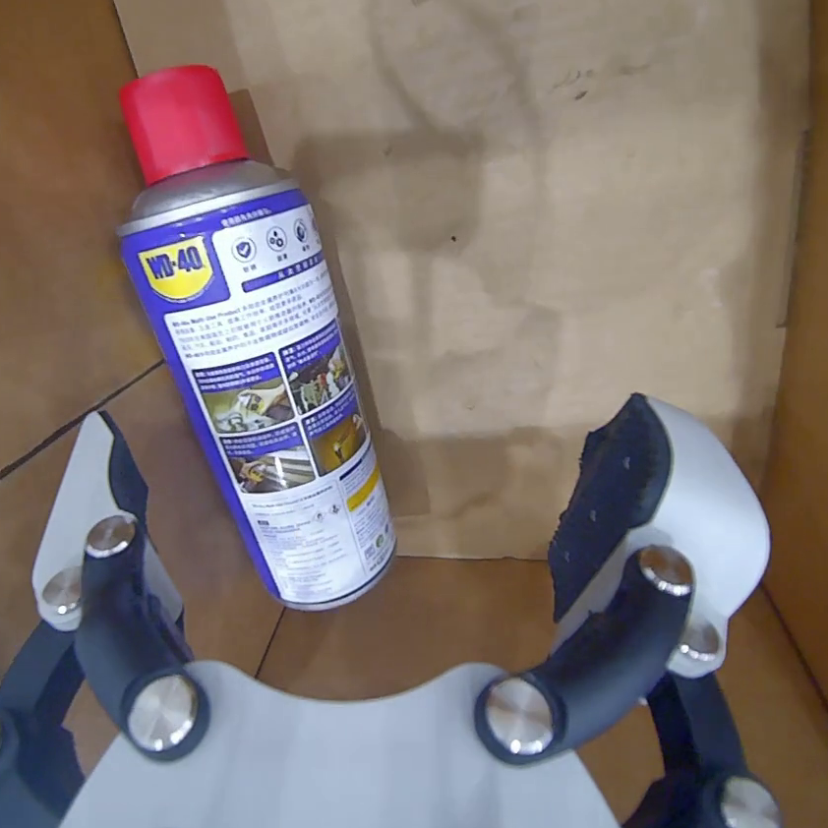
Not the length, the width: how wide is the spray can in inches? 2.3 inches.
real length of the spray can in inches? 7.5 inches.
